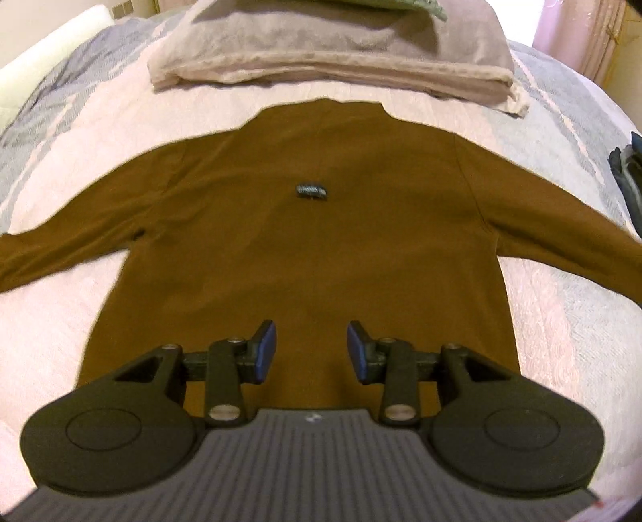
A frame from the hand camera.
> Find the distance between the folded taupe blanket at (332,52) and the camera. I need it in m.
About 0.401 m.
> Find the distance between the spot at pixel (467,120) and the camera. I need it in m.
About 0.387 m.
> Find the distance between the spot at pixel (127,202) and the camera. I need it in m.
About 0.313 m.
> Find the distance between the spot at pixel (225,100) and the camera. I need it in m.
About 0.420 m.
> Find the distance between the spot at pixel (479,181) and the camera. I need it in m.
About 0.308 m.
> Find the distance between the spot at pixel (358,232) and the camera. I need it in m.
About 0.280 m.
